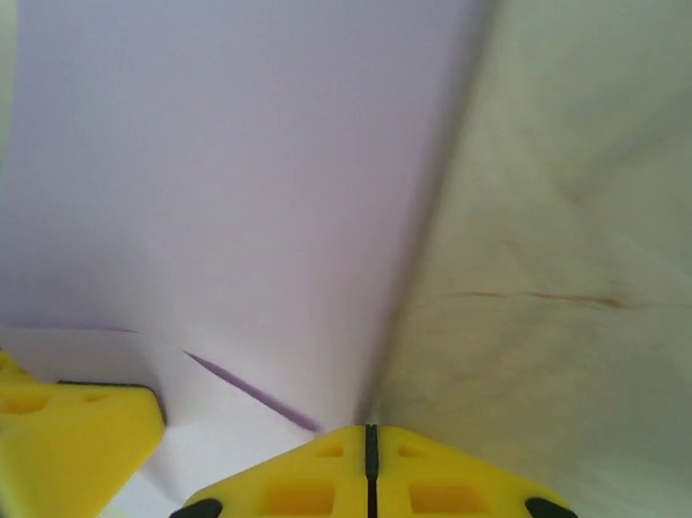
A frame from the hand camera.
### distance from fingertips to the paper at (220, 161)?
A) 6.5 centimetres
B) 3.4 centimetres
A

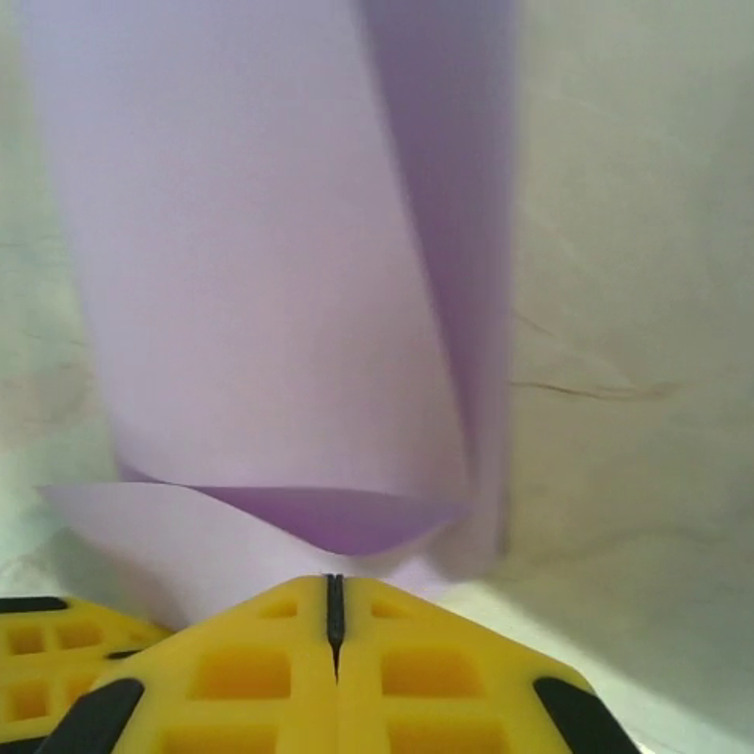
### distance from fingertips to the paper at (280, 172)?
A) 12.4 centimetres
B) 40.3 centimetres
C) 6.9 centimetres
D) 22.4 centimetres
C

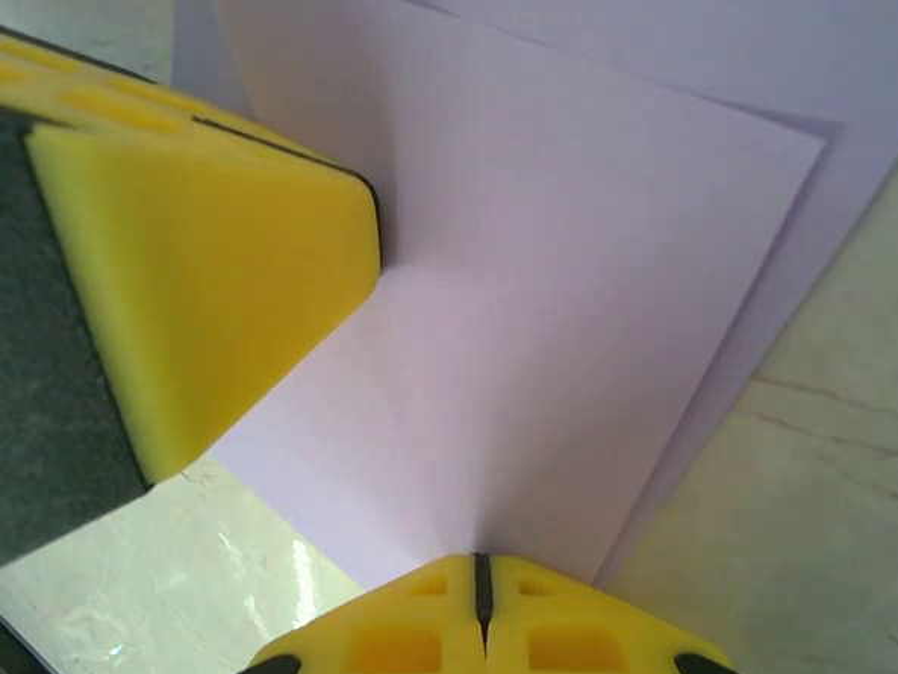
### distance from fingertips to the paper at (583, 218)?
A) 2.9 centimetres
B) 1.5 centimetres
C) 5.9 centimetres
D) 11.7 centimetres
C

